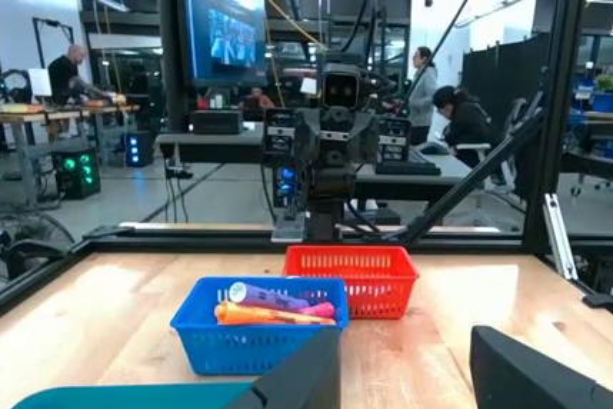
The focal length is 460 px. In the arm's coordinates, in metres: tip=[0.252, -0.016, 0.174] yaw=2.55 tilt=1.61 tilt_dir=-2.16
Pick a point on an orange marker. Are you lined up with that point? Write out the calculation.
Orange marker: at (235, 315)
Going straight down, the gripper lands: below the picture
Gap right in the picture ≈ -0.116 m
Gap up in the picture ≈ 0.271 m
Picture right, in the arm's axes = (cos(yaw), sin(yaw)) = (cos(2.55), sin(2.55)) = (-0.830, 0.558)
Picture up, in the arm's axes = (-sin(yaw), cos(yaw)) = (-0.558, -0.830)
Move = gap right * picture right + gap up * picture up = -0.116 * (-0.830, 0.558) + 0.271 * (-0.558, -0.830) = (-0.055, -0.290) m
Goal = tip + move = (0.252, -0.016) + (-0.055, -0.290) = (0.197, -0.306) m
Distance to move = sqrt((-0.055)^2 + (-0.290)^2) = 0.295 m
Lined up (within 0.02 m)? 0.295 >= 0.02, so no
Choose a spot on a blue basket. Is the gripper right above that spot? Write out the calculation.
Blue basket: at (229, 349)
Going straight down, the gripper lands: below the picture
Gap right in the picture ≈ -0.117 m
Gap up in the picture ≈ 0.254 m
Picture right, in the arm's axes = (cos(yaw), sin(yaw)) = (cos(2.55), sin(2.55)) = (-0.830, 0.558)
Picture up, in the arm's axes = (-sin(yaw), cos(yaw)) = (-0.558, -0.830)
Move = gap right * picture right + gap up * picture up = -0.117 * (-0.830, 0.558) + 0.254 * (-0.558, -0.830) = (-0.045, -0.276) m
Goal = tip + move = (0.252, -0.016) + (-0.045, -0.276) = (0.207, -0.292) m
Distance to move = sqrt((-0.045)^2 + (-0.276)^2) = 0.280 m
Lined up (within 0.02 m)? 0.280 >= 0.02, so no
